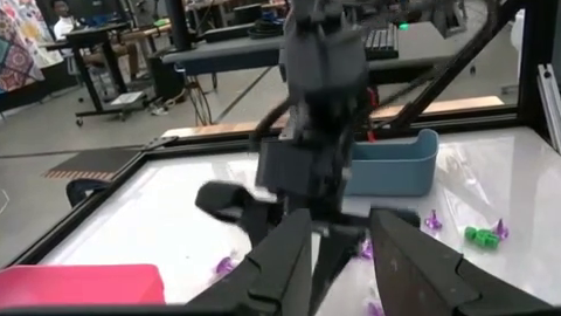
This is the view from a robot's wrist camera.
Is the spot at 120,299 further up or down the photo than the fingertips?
down

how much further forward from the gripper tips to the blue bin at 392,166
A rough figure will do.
roughly 14 inches

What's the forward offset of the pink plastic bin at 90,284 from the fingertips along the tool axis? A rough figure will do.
roughly 8 inches

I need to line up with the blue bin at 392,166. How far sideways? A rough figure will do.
right 4 inches

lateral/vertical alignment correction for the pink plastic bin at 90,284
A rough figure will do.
left 9 inches; down 7 inches

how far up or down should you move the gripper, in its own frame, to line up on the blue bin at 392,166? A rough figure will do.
down 5 inches

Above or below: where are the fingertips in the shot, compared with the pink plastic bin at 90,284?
above

